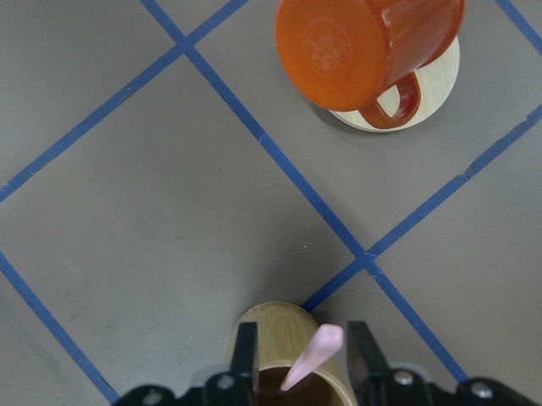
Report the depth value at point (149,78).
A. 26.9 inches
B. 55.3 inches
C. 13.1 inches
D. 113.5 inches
C.
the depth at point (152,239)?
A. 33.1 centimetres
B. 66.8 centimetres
A.
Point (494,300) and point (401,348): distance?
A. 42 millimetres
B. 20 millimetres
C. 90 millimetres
C.
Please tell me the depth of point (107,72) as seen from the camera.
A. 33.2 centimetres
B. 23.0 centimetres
A.
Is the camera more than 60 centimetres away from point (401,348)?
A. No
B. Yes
A.
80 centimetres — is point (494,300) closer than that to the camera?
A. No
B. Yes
B.
